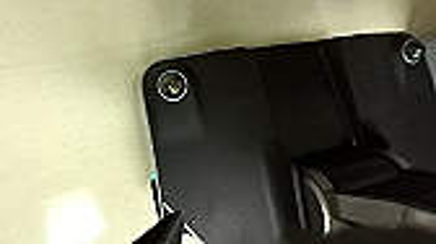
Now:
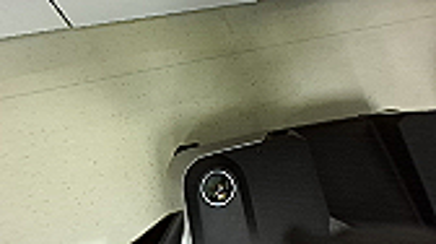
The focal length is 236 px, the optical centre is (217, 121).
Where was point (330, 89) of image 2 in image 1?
[295, 27]
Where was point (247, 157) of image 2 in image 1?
[201, 63]
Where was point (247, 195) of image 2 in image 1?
[199, 95]
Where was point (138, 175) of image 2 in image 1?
[111, 101]
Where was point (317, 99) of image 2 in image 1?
[282, 37]
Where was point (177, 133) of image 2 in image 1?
[147, 63]
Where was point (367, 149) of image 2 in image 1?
[311, 68]
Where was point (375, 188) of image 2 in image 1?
[314, 99]
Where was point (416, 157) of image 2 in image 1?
[350, 72]
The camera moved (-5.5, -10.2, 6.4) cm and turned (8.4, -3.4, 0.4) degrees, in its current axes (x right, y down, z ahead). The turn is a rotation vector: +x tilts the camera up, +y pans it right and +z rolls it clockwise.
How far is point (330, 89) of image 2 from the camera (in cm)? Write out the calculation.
Same point in image 1: (295, 27)
Lens distortion: small
With the camera's turn undone = (295, 27) rotated by (-8.4, 3.4, -0.4) degrees = (306, 63)
Disparity in y = 63 - 89 = -26 px
Pixels from centre = 63 - 121 = -58 px
Depth = (focal length * move down - pixels from centre * move ahead) / disparity = (236 * (-10.2) - (-58) * 6.4) / (-26) = (-2407.2 - (-371.2)) / (-26) = -2036 / (-26) = 78.3 cm
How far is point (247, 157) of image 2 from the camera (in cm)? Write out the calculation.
Same point in image 1: (201, 63)
Lens distortion: small
With the camera's turn undone = (201, 63) rotated by (-8.4, 3.4, -0.4) degrees = (215, 99)
Disparity in y = 99 - 157 = -58 px
Pixels from centre = 99 - 121 = -22 px
Depth = (focal length * move down - pixels from centre * move ahead) / disparity = (236 * (-10.2) - (-22) * 6.4) / (-58) = (-2407.2 - (-140.8)) / (-58) = -2266.4 / (-58) = 39.1 cm
